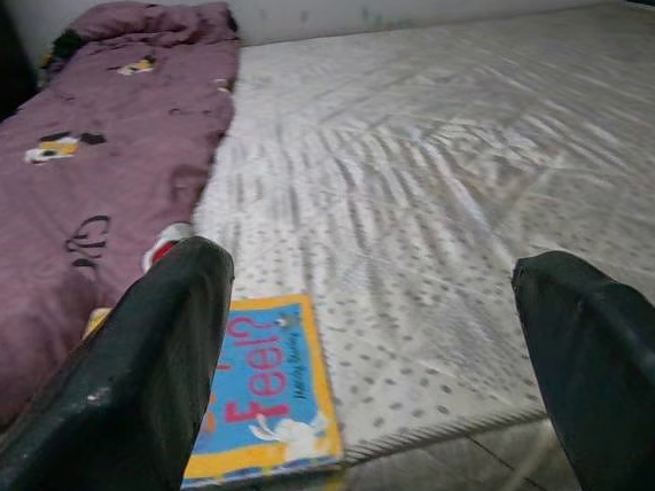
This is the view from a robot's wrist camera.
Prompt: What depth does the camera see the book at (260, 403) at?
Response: Depth: 33.5 cm.

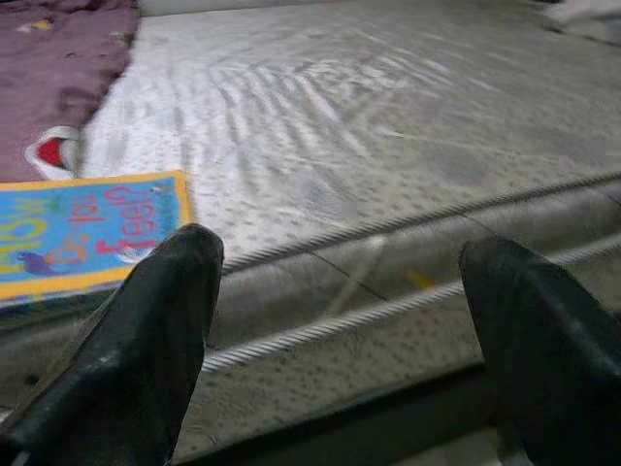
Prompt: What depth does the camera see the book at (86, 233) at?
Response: Depth: 32.3 cm.

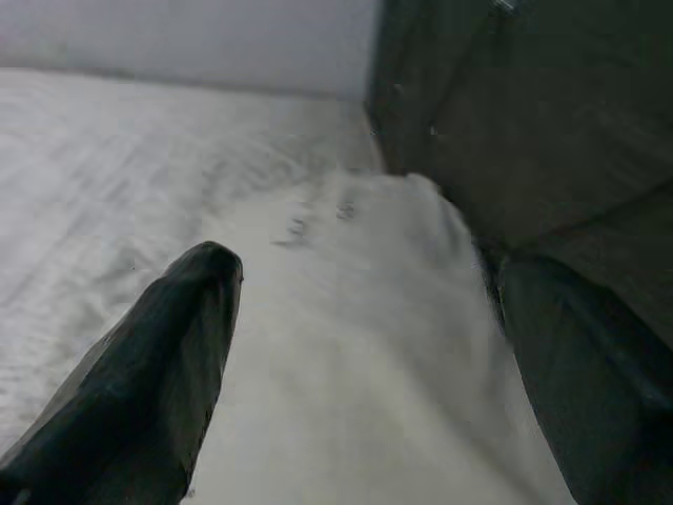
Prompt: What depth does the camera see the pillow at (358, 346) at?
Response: Depth: 28.4 cm.

